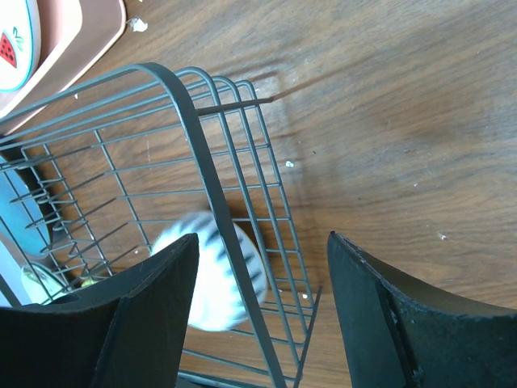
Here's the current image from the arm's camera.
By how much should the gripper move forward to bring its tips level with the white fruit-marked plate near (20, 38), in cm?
~22.6 centimetres.

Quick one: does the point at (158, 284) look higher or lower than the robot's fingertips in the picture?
Lower.

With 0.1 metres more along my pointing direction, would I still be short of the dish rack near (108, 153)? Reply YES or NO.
YES.

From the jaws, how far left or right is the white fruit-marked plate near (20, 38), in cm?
23.1 centimetres left.

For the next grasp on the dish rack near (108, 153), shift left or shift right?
Left.

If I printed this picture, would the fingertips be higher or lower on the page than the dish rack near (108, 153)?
Lower.

